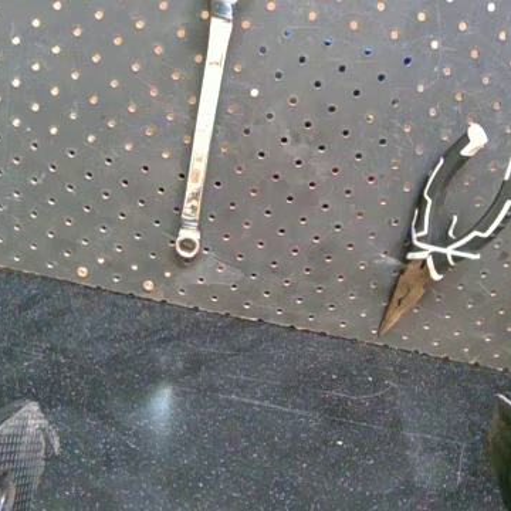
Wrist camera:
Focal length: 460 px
Q1. Depth to the pliers, please. No need to be exact. Reply in plain English.
A1. It's 31 centimeters away.

Q2. The silver wrench: left or right of the hand? Reply in plain English.
A2. Easy: left.

Q3. Does the pliers sit on the left-hand side of the gripper in this picture?
A3. No

Q4. Exercise: find the lateral displacement from the fingertips to the pegboard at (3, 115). No need to be exact. Reply in plain English.
A4. Looks like 19 centimeters left.

Q5. How much up or down, in end-effector terms, separates the jaws' aim from the silver wrench? No need to be exact. Reply in plain English.
A5. A correction of 8 centimeters up.

Q6. on the wrist cam picture how far up or down is the pegboard from where the fingers aim
No need to be exact. Reply in plain English.
A6. Approximately 2 centimeters up.

Q7. Estimate the distance between the camera and the pegboard. No need to be exact. Reply in plain English.
A7. Roughly 31 centimeters.

